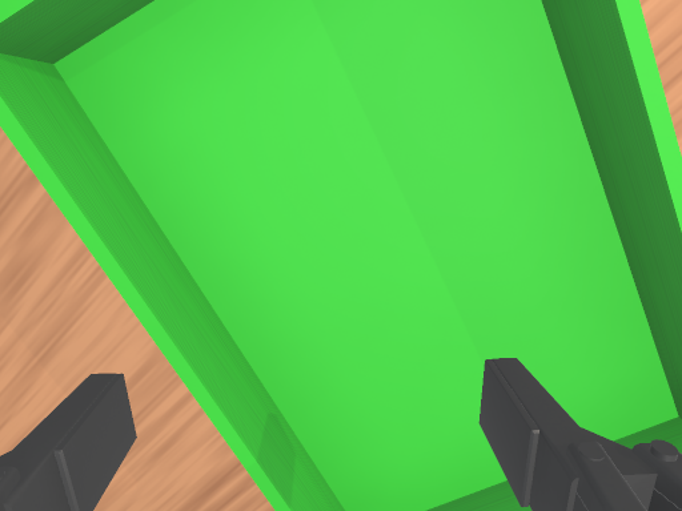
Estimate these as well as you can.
To grasp the tray located at column 369, row 220, the jaws have to slide right.
Lining up the fingers on the point at column 637, row 109 means moving them 10 cm right and 8 cm up.
Relative to the jaws, the side-to-side position of the point at column 592, row 55 is 9 cm right.
Measured along the approach axis, the fingertips are short of the tray located at column 369, row 220 by 6 cm.
Straight-line range from the fingertips to the point at column 584, row 168: 13 cm.
Projected onto the approach axis, the distance from the fingertips to the point at column 637, row 109 comes to 2 cm.
